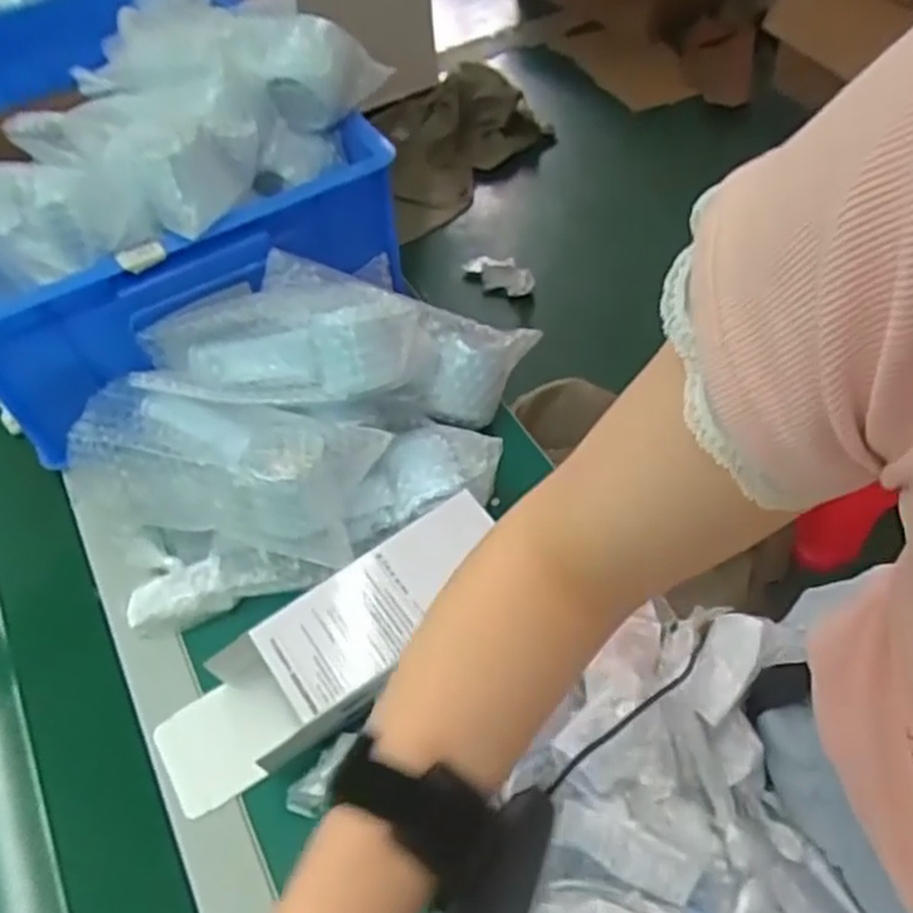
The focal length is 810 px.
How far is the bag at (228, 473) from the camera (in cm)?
54.9
